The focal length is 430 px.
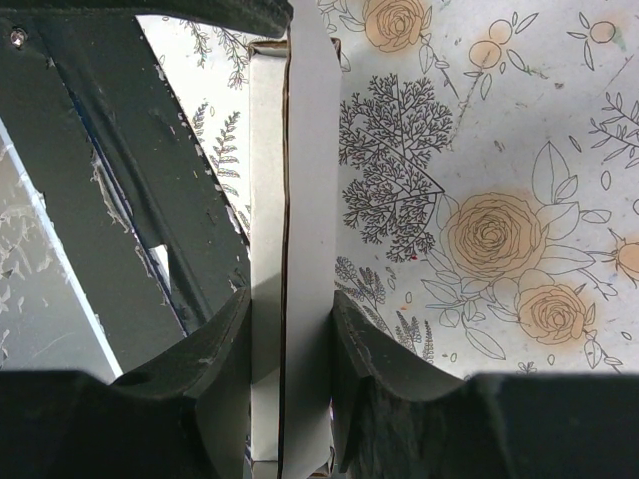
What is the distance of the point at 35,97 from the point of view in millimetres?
262

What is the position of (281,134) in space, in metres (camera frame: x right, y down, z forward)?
(-0.010, -0.028, 0.115)

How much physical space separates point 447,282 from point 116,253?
0.190 meters

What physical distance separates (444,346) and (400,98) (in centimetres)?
11.7

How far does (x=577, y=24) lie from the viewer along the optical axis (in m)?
0.177

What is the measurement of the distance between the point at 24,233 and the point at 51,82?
0.333ft

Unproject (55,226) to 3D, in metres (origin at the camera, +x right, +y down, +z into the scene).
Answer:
(-0.171, -0.008, 0.269)

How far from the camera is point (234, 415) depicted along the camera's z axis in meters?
0.087

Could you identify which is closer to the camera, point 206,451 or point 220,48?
point 206,451

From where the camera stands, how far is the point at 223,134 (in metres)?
0.229

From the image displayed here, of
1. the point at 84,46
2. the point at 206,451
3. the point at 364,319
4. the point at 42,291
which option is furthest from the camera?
the point at 42,291

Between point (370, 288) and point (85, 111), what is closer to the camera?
point (370, 288)

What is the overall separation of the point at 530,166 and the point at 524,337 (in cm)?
7.5

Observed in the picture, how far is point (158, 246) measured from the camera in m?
0.248

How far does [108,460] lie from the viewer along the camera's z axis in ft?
0.121

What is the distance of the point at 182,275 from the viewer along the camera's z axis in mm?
246

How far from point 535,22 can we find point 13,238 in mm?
326

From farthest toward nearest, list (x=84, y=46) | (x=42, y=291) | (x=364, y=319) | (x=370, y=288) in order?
(x=42, y=291) → (x=84, y=46) → (x=370, y=288) → (x=364, y=319)

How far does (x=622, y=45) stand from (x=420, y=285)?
12.4cm

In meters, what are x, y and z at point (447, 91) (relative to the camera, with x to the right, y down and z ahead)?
(0.056, -0.065, 0.194)

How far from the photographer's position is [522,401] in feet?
0.107

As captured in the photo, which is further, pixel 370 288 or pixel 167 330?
pixel 167 330

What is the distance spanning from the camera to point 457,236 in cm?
20.0
